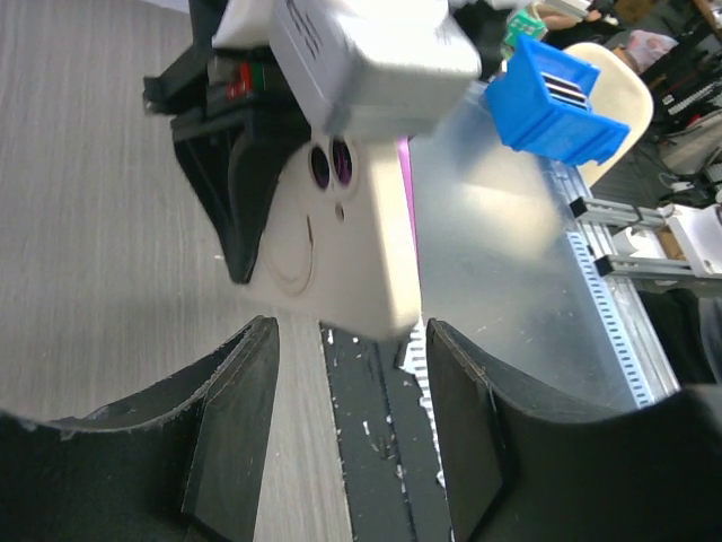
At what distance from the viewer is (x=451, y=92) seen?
11.2cm

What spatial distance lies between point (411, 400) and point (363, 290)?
0.347 m

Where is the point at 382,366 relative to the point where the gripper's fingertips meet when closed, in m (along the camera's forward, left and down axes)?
(0.314, -0.025, 0.079)

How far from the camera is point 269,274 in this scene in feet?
0.699

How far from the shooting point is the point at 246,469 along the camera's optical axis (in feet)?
0.342

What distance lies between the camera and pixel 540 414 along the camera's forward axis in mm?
67

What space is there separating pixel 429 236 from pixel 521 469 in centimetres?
52.6

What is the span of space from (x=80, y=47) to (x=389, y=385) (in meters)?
0.488

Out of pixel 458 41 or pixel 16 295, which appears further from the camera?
pixel 16 295

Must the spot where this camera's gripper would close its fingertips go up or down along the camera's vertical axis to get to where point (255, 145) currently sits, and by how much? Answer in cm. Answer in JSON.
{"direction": "up", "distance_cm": 6.1}

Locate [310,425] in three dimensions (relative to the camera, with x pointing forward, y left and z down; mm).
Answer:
(405, 47, 139)

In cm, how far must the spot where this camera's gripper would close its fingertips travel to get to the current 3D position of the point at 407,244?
3.7

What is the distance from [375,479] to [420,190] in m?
0.374

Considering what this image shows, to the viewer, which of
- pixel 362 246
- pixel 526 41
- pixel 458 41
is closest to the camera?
pixel 458 41

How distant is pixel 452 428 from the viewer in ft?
0.356

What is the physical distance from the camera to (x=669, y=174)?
10.475ft

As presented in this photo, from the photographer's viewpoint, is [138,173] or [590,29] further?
[590,29]

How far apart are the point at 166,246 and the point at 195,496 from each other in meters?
0.386

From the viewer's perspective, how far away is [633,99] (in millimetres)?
1253

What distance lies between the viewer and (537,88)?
68.3 cm

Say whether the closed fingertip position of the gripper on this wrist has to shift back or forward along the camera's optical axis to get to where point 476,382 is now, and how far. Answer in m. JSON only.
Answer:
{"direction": "back", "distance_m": 0.060}

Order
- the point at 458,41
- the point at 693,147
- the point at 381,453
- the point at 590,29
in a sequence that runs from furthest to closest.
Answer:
the point at 693,147 > the point at 590,29 > the point at 381,453 > the point at 458,41

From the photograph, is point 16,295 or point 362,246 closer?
point 362,246

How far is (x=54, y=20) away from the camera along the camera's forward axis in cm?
47.2

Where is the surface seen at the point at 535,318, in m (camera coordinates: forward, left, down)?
(0.603, -0.236, 0.062)

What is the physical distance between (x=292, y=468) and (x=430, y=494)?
0.461ft

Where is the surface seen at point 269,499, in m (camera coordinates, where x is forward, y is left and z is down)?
(0.362, 0.077, 0.186)
